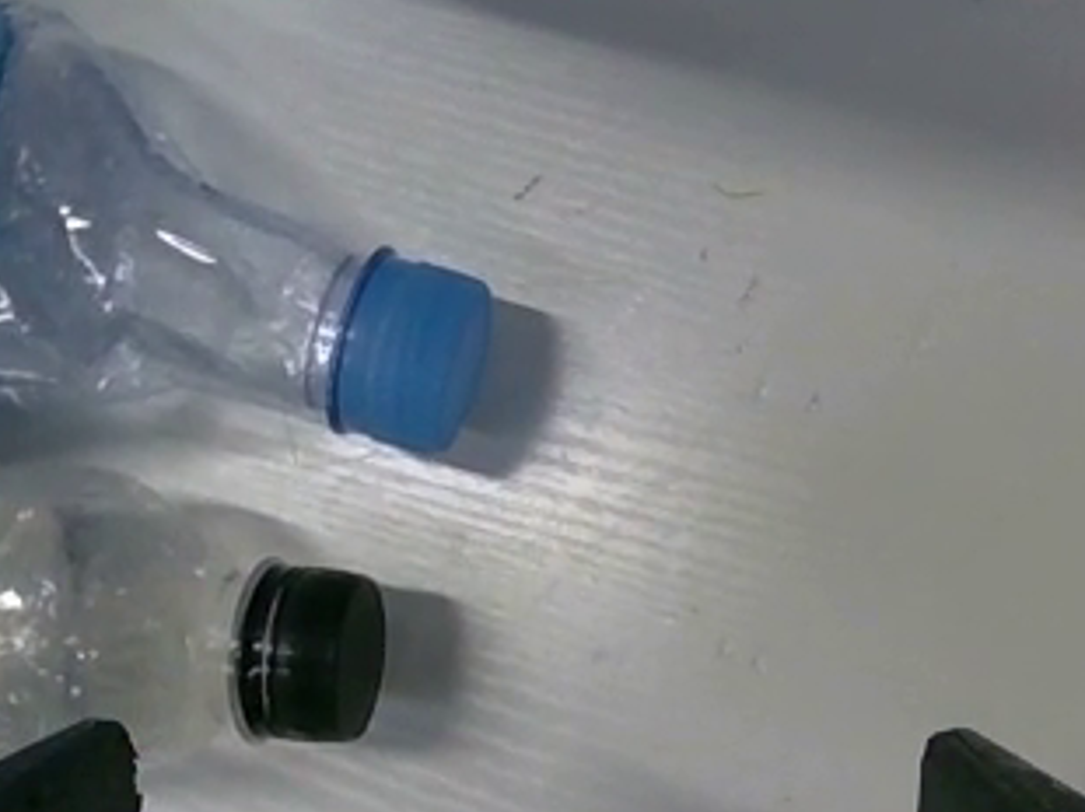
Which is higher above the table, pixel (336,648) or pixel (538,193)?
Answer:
Pixel (336,648) is higher.
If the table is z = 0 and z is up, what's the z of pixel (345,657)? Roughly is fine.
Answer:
Its height is 1 in.
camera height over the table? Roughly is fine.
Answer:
The camera is at 10 in.
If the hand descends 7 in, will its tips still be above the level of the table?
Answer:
No
